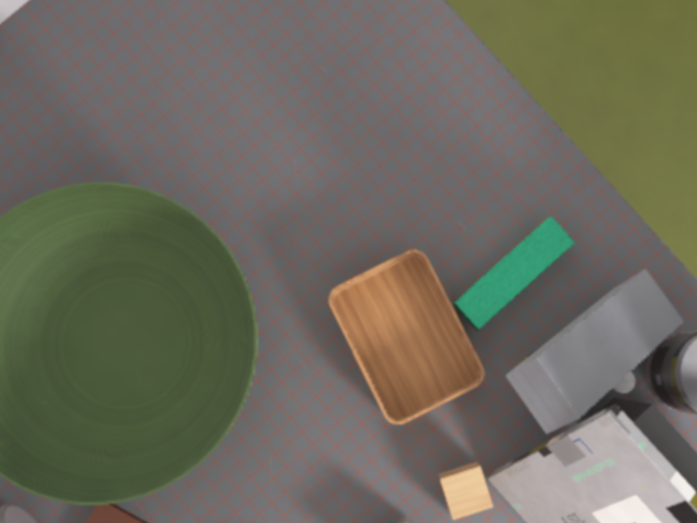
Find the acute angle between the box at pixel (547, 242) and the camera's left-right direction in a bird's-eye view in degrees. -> 42 deg
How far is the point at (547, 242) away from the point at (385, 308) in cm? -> 15 centimetres
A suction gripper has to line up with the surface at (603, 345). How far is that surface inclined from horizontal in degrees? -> 36 deg
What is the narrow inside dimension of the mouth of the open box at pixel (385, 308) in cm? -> 9 centimetres
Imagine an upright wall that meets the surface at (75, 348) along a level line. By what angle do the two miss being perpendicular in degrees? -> 0 deg
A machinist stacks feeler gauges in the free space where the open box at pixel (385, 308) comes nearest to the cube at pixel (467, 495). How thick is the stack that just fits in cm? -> 5 centimetres
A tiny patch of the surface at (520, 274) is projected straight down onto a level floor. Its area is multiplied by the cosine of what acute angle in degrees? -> 0 deg
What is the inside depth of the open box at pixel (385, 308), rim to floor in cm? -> 4 centimetres
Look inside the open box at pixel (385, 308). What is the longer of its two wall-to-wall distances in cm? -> 12 centimetres
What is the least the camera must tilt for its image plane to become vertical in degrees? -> 84 deg
